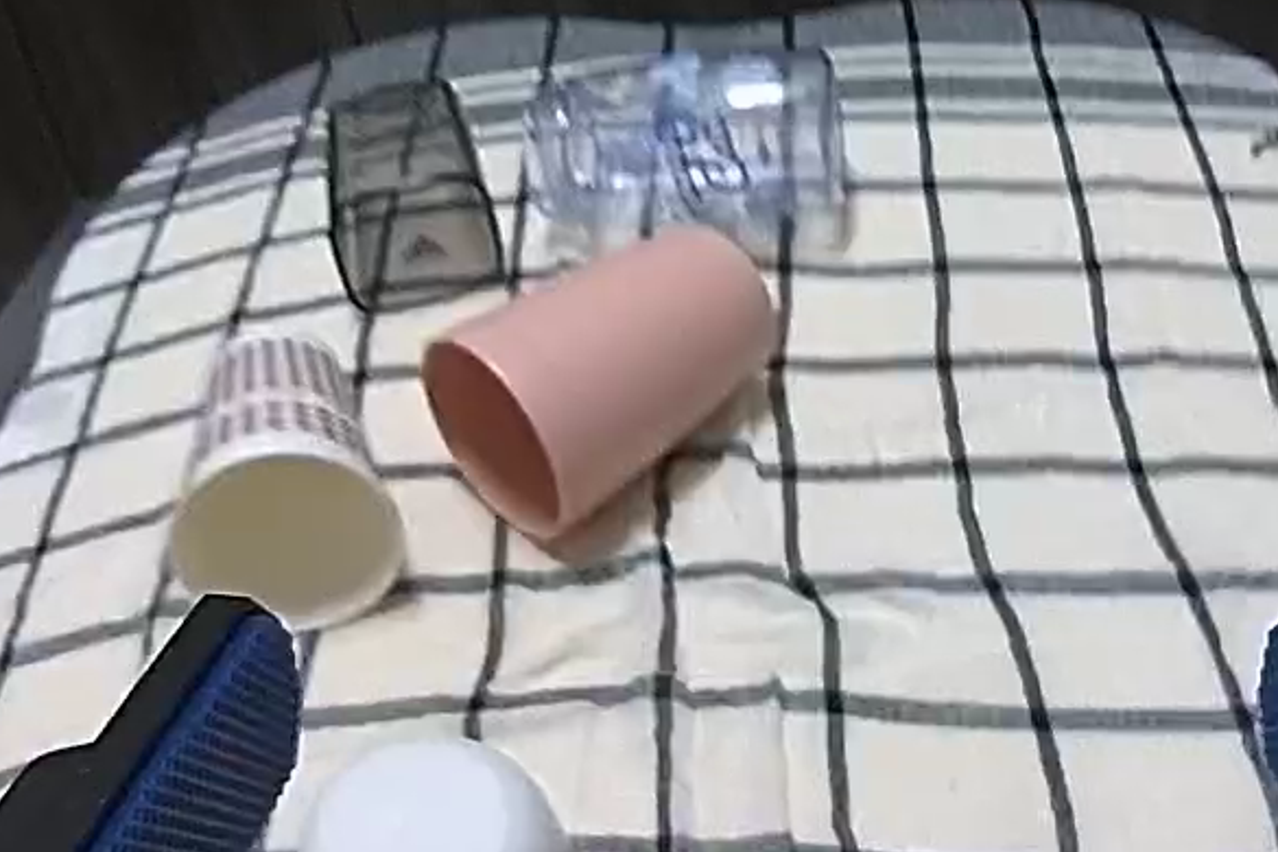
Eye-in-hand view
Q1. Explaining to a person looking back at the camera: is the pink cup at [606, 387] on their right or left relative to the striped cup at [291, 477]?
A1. Left.

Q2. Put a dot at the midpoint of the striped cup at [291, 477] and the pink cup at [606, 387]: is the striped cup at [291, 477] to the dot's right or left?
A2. Left.

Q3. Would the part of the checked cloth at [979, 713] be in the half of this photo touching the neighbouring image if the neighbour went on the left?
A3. No.

